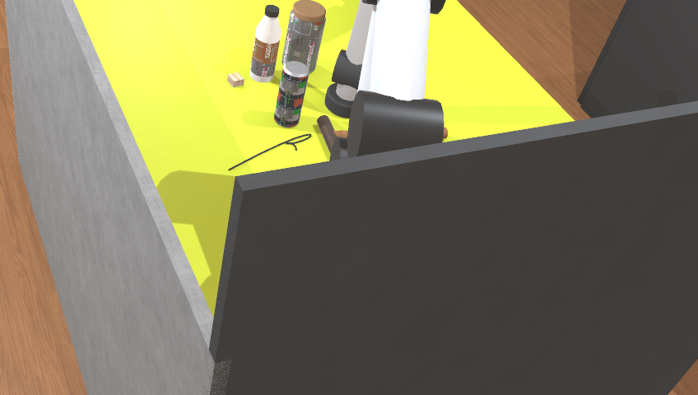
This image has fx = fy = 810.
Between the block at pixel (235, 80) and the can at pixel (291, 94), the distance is 0.18 m.
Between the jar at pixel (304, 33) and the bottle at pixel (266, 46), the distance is 0.09 m.
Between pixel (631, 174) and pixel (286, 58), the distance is 0.96 m.
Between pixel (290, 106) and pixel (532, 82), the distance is 0.69 m.
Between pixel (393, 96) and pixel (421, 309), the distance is 0.32 m.
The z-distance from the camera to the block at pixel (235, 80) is 1.72 m.
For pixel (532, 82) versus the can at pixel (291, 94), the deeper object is pixel (532, 82).
